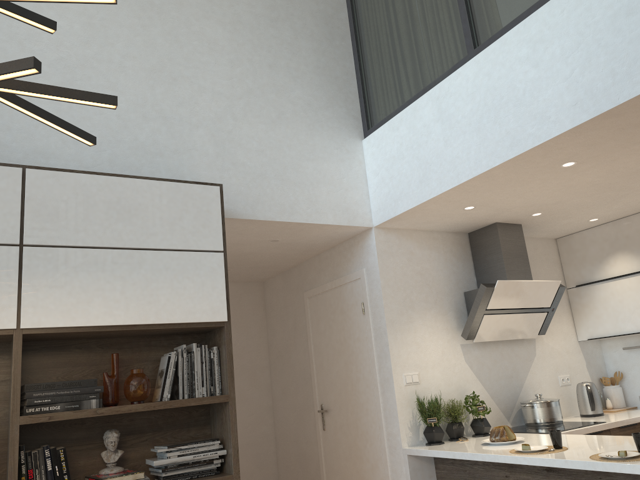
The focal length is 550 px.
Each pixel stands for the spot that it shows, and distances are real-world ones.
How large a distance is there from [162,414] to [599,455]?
2.21 m

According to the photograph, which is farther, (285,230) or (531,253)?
(531,253)

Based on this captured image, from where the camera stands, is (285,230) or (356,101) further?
(356,101)

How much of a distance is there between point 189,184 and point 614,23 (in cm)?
226

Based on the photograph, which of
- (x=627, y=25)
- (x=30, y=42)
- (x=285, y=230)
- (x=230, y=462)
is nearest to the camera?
(x=627, y=25)

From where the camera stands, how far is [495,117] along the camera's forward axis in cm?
313

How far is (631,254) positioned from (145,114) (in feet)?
12.8

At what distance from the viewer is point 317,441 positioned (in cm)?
469

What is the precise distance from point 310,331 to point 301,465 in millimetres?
1202

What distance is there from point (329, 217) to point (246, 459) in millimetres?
2652

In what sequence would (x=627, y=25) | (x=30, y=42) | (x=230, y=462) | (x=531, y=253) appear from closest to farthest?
1. (x=627, y=25)
2. (x=230, y=462)
3. (x=30, y=42)
4. (x=531, y=253)

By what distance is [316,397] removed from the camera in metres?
4.71

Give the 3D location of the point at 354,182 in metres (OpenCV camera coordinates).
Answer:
(0.25, -0.43, 4.13)

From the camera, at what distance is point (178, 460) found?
2751 mm

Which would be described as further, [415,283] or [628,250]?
[628,250]

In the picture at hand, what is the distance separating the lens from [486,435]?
388 centimetres

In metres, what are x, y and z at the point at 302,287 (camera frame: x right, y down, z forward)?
(-0.16, 0.43, 5.03)

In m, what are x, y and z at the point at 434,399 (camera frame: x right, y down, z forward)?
(0.78, 1.08, 3.76)

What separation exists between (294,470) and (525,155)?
3.51m

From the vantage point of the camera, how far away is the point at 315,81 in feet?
13.8

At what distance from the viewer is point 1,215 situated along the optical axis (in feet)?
8.46

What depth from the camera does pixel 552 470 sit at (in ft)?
9.77

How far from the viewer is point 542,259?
4985 millimetres
